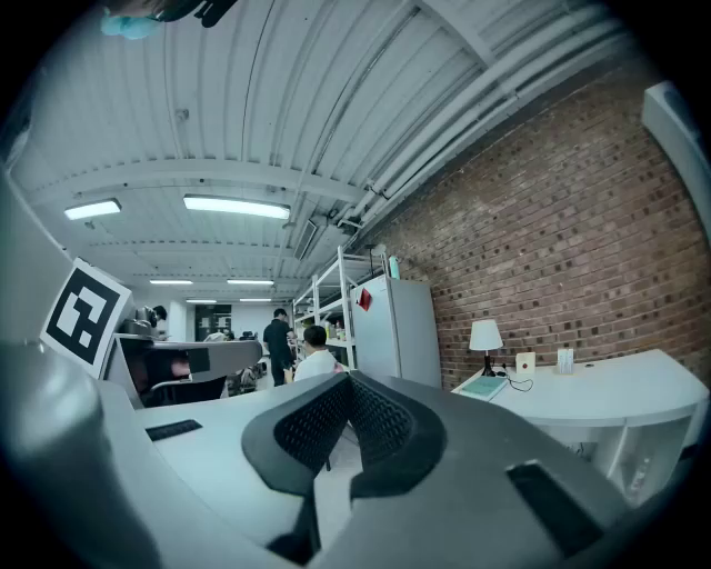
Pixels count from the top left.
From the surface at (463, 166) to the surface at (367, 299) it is 1.42m.
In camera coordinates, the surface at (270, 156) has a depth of 1.32m.
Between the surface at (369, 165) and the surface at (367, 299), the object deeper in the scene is the surface at (369, 165).
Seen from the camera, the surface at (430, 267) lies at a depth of 1.46m.
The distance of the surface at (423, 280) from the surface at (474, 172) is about 1.05m.
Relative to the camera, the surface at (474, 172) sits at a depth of 1.03m.
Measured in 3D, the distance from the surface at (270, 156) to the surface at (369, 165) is 1.05m.
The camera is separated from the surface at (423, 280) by 1.53m.
